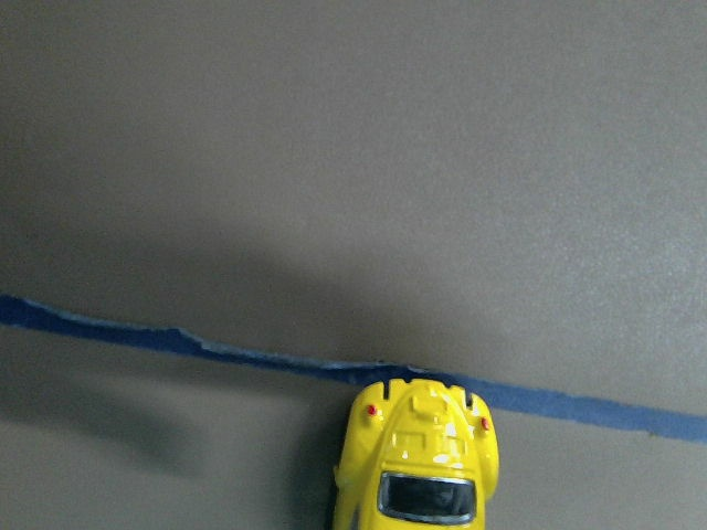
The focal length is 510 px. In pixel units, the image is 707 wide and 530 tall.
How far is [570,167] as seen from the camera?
0.466 ft

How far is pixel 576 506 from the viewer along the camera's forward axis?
17.4 centimetres

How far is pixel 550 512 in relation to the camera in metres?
0.175

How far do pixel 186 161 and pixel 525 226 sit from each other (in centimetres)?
9.7

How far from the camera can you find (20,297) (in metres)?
0.150

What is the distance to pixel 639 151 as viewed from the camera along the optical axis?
5.56 inches

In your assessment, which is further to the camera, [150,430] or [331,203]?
[150,430]

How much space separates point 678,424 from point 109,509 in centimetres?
19.1

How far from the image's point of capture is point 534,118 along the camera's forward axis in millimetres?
138

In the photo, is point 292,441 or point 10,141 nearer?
point 10,141

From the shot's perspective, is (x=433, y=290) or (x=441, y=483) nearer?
(x=441, y=483)

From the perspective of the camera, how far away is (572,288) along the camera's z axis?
0.152m

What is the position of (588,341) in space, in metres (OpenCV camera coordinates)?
(0.072, 0.024, 0.157)

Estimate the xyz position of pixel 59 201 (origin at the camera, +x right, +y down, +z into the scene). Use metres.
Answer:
(-0.082, -0.017, 0.142)

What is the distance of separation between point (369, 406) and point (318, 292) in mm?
36

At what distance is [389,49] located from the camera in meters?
0.132

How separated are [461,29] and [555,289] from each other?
7.8 cm

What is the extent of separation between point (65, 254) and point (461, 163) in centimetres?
11.5

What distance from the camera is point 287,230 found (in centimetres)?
14.5

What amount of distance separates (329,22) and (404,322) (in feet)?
0.281

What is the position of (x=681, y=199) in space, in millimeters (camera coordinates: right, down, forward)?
(93, -18, 145)
